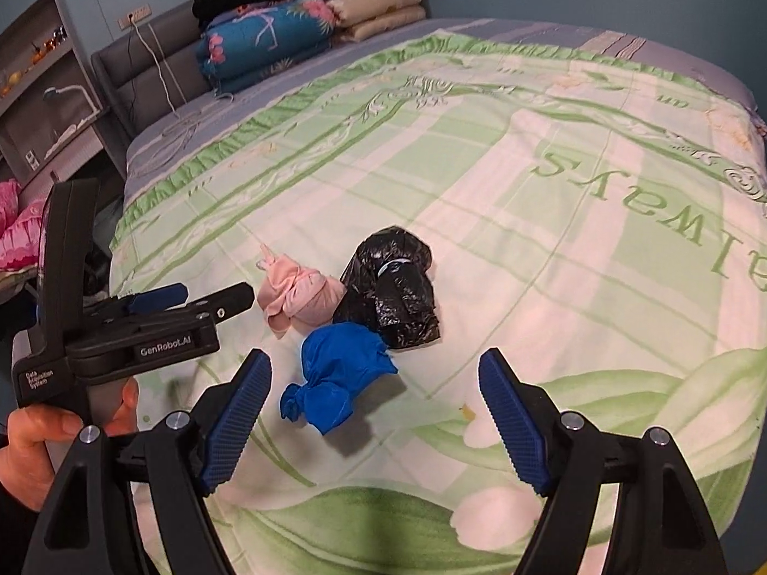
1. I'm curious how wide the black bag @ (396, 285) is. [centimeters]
approximately 6.8 centimeters
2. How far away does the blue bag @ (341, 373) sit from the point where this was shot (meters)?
approximately 0.211 meters
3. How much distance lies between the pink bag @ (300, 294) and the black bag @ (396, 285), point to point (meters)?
approximately 0.076 meters
